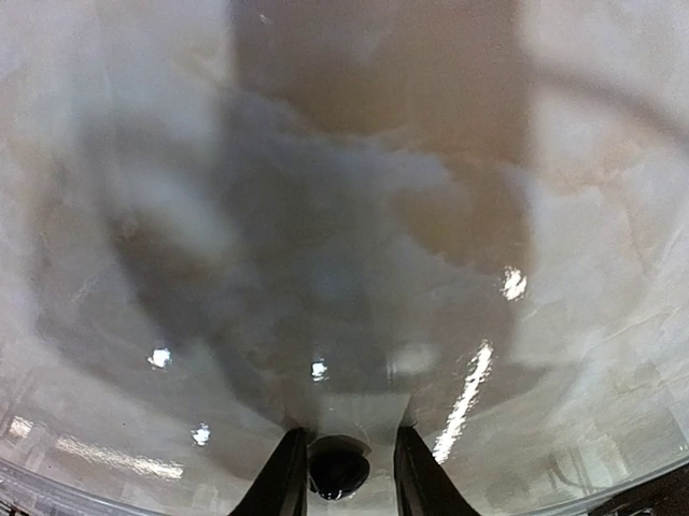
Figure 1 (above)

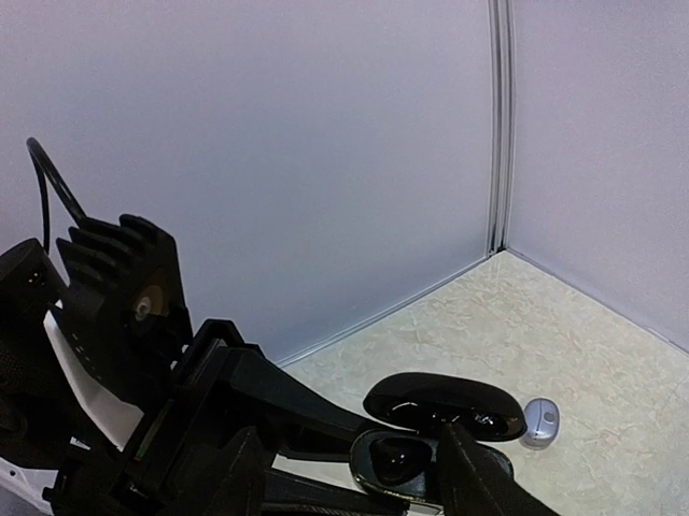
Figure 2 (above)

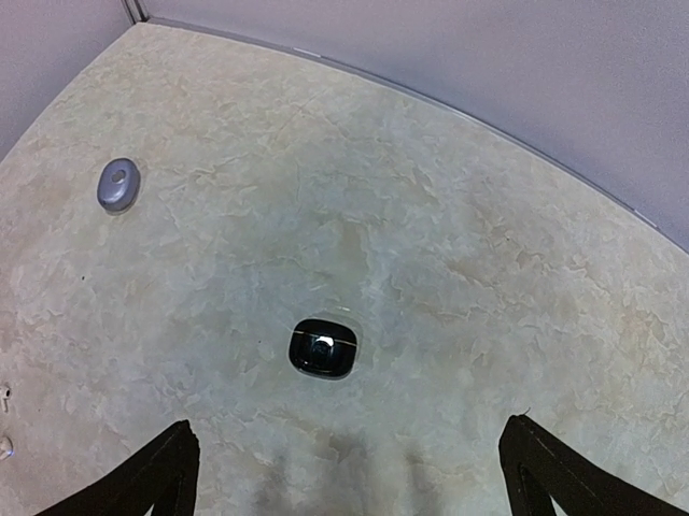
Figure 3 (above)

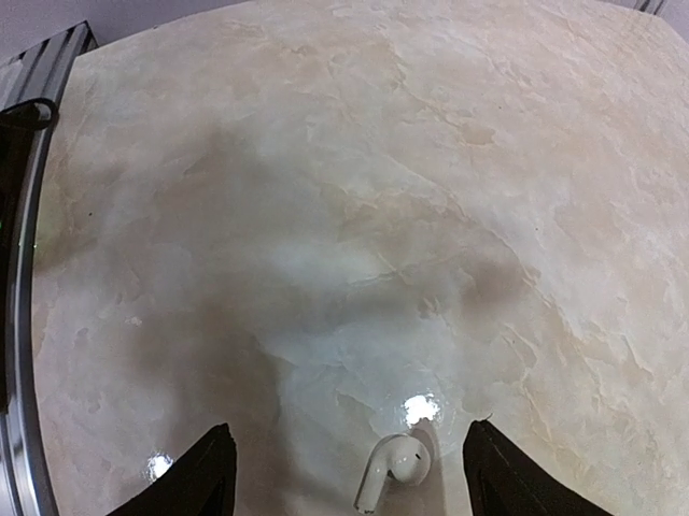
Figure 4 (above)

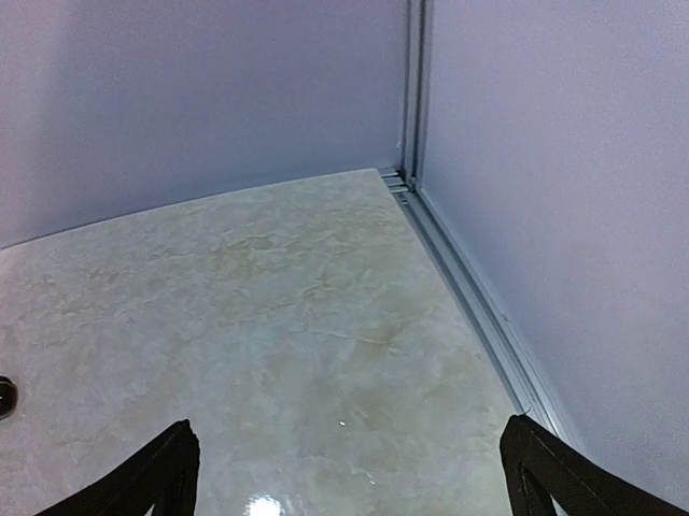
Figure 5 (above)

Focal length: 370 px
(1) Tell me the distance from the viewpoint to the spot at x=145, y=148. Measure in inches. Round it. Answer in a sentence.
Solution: The camera's distance to the spot at x=145, y=148 comes out to 18 inches.
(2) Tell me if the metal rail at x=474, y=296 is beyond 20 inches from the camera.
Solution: Nope
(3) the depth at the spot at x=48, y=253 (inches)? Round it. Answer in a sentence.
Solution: In camera coordinates, the spot at x=48, y=253 has a depth of 17 inches.
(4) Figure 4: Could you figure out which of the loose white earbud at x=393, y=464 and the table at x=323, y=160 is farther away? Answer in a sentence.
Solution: Depth comparison of the loose white earbud at x=393, y=464 and the table at x=323, y=160: the farther is the table.
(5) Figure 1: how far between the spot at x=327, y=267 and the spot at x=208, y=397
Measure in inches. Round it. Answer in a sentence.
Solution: The segment joining the spot at x=327, y=267 and the spot at x=208, y=397 has a length of 2 inches.
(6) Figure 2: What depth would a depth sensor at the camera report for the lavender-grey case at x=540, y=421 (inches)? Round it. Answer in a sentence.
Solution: The lavender-grey case at x=540, y=421 is at a depth of 14 inches.
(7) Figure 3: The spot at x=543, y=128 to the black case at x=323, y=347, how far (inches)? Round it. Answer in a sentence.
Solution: In the real scene, the spot at x=543, y=128 and the black case at x=323, y=347 are separated by 14 inches, point to point.
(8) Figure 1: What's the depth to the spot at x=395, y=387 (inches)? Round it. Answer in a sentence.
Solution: Seen from the camera, the spot at x=395, y=387 lies at a depth of 3 inches.
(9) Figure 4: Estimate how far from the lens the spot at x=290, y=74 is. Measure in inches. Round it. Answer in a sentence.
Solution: From where the picture was taken, the spot at x=290, y=74 is about 7 inches away.
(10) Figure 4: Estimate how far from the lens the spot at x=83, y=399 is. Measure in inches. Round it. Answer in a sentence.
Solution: From the lens, the spot at x=83, y=399 is about 5 inches away.
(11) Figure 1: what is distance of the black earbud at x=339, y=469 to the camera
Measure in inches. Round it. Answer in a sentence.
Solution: The black earbud at x=339, y=469 is at a depth of 4 inches.
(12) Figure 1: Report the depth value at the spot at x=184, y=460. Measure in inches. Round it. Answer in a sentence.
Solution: The range from the camera to the spot at x=184, y=460 is 4 inches.
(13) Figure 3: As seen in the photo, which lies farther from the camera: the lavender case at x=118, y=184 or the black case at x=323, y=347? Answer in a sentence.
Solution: Of the lavender case at x=118, y=184 and the black case at x=323, y=347, the one sitting further away is the lavender case.
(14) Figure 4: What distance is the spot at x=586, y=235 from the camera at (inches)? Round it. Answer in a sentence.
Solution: The spot at x=586, y=235 appears at a camera distance of 6 inches.
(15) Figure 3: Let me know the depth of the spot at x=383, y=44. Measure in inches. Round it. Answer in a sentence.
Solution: Looking through the camera, the spot at x=383, y=44 is about 16 inches away.
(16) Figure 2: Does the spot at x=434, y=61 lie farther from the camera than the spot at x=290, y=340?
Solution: Nope
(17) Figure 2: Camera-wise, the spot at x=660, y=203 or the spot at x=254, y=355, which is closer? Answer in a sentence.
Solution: The nearer to the camera, of the spot at x=660, y=203 and the spot at x=254, y=355, is the spot at x=254, y=355.
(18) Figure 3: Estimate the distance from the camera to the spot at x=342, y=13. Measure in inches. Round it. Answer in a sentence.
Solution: The photo places the spot at x=342, y=13 at a depth of 15 inches.
